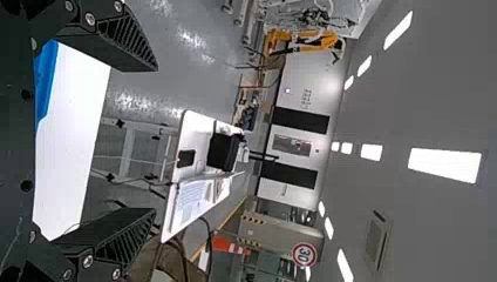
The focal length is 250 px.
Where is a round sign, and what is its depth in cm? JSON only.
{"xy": [304, 255], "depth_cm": 456.8}
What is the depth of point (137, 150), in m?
1.99
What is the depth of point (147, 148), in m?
2.10
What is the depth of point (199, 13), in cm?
250.7
